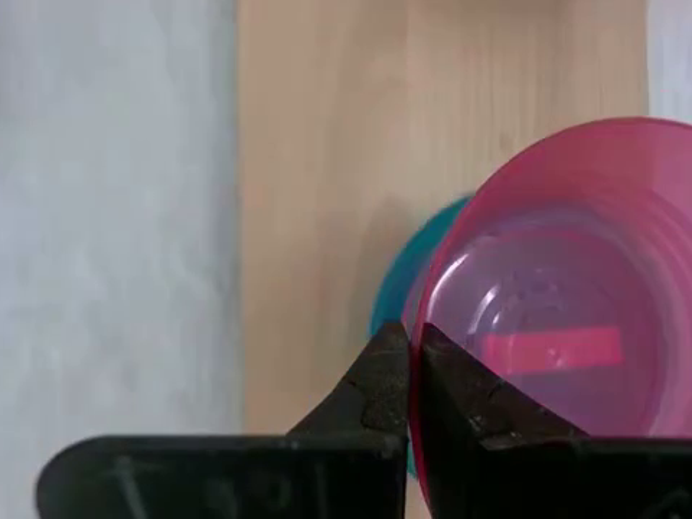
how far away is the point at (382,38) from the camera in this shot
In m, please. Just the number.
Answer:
0.215
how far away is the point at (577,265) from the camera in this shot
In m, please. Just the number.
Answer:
0.151
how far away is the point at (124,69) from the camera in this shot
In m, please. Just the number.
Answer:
0.228
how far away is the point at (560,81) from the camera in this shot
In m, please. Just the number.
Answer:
0.230
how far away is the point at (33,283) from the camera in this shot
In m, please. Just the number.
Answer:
0.221
